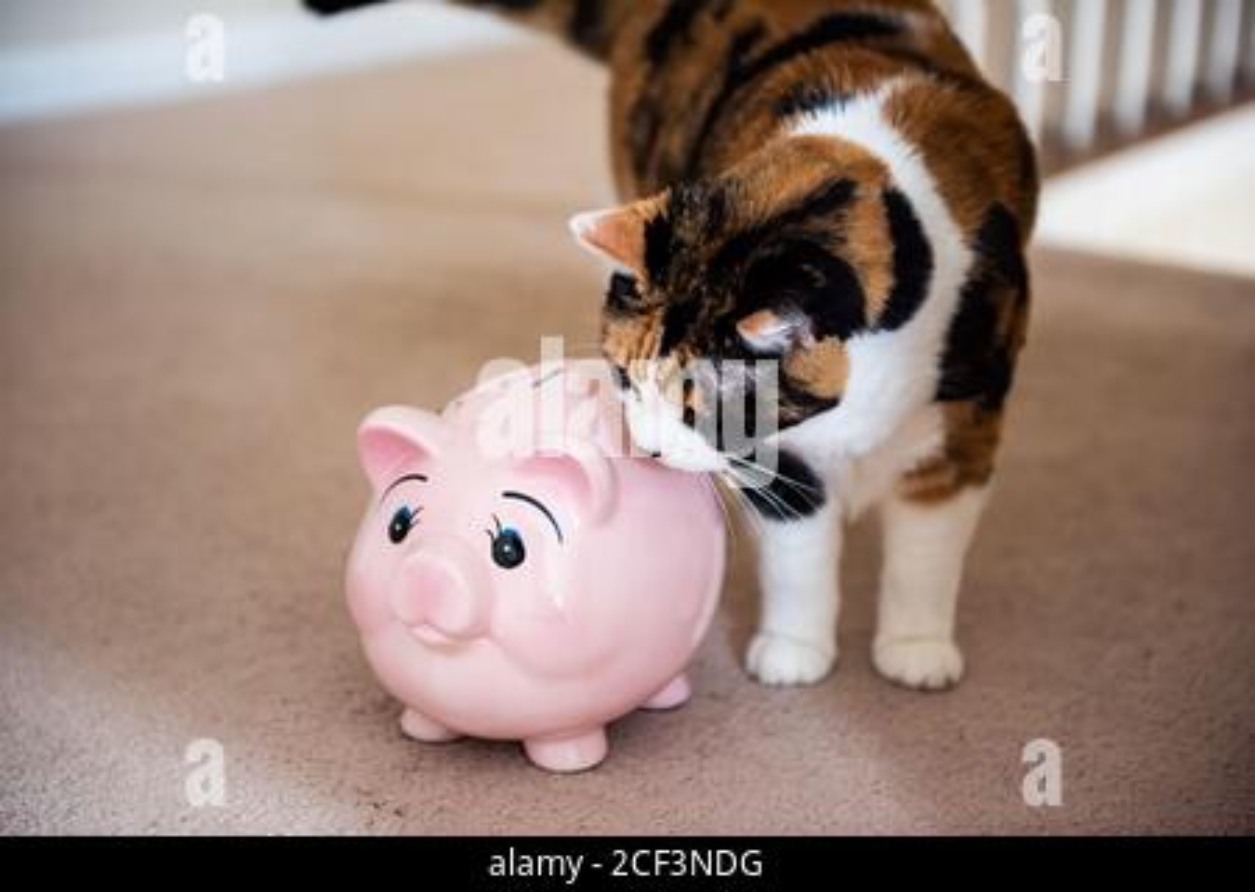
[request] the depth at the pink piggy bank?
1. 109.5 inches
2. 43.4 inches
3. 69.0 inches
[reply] 2
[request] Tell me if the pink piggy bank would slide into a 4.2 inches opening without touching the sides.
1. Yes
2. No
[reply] 2
